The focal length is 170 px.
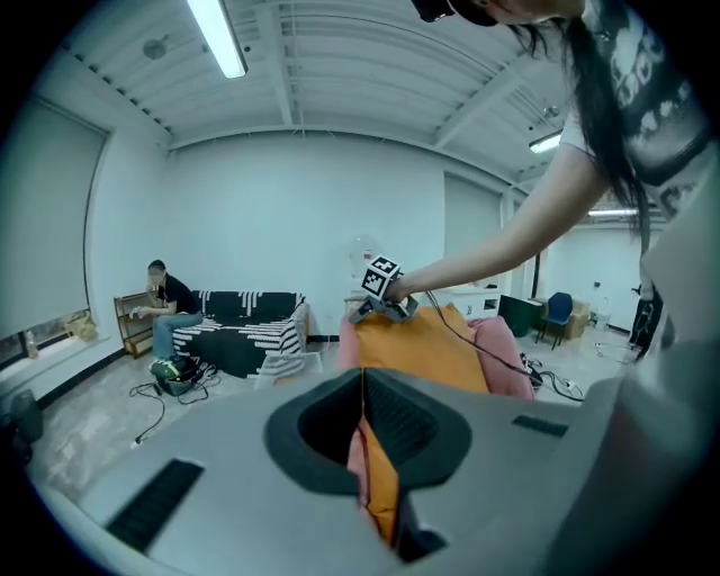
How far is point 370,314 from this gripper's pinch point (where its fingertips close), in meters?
0.374

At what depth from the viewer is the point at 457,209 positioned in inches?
87.87

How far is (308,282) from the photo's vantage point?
193.6cm

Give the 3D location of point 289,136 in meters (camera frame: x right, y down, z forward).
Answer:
(-0.866, -1.878, 1.615)

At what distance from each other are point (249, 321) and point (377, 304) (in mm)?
1732

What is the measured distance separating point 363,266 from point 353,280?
0.193 meters

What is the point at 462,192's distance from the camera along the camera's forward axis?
7.287 feet

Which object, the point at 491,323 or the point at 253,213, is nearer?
the point at 491,323

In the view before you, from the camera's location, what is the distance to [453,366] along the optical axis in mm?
398

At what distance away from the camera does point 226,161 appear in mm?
1497

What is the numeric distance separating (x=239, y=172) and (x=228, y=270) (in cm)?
120.9

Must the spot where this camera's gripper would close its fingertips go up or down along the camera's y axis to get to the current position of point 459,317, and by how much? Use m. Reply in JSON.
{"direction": "down", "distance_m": 0.055}

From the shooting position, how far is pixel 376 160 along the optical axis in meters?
1.855

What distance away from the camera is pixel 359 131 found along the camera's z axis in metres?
1.600

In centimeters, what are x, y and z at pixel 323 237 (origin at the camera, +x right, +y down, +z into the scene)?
(-41.0, -56.2, 188.7)

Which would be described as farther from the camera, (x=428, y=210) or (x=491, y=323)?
(x=428, y=210)

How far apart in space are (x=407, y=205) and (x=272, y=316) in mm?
2134

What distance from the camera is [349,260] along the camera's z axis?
1970 mm

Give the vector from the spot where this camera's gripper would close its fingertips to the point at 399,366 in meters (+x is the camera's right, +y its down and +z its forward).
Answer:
(0.089, 0.137, 0.265)

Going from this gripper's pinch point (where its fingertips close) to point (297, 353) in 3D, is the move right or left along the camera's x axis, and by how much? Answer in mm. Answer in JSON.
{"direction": "left", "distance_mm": 510}

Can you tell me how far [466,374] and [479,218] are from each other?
294.0 cm

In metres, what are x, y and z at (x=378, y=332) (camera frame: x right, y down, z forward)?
(0.052, 0.123, 0.440)

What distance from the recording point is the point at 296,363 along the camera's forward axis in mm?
1291

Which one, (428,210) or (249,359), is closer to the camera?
(249,359)

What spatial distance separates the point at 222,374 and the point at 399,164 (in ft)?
10.156

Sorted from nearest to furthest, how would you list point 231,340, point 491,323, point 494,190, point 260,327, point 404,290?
point 404,290, point 491,323, point 231,340, point 260,327, point 494,190

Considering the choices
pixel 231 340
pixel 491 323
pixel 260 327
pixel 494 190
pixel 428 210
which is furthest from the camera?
pixel 494 190
